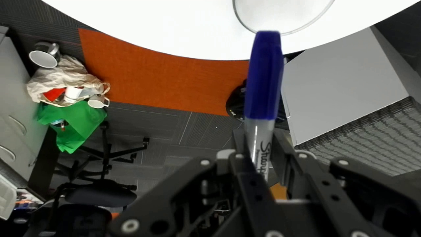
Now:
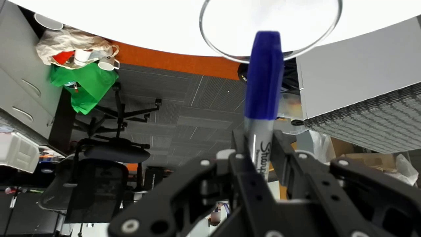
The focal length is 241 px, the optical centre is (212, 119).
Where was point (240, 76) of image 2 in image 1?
[228, 111]
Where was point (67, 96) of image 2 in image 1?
[52, 136]
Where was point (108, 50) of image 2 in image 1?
[99, 88]
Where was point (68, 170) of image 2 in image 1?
[44, 219]
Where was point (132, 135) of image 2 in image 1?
[116, 179]
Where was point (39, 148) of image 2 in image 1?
[17, 191]
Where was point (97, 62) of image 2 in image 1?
[87, 99]
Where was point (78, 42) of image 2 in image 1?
[70, 79]
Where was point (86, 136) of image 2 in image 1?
[67, 180]
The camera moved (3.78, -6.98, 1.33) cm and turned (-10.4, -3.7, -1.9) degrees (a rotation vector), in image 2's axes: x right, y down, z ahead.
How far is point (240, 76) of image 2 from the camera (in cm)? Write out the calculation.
Match in image 1: (228, 111)
Lens distortion: small
Without the rotation = (228, 111) rotated by (10.4, 3.7, 1.9) degrees = (245, 67)
Parallax in y = 67 - 76 = -9 px, too small to triangulate
Depth by eye ≈ 165.1 cm
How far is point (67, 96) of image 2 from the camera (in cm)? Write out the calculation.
Match in image 1: (52, 136)
Lens distortion: small
Without the rotation = (52, 136) rotated by (10.4, 3.7, 1.9) degrees = (73, 87)
Parallax in y = 87 - 96 = -9 px, too small to triangulate
Depth by eye ≈ 191.9 cm
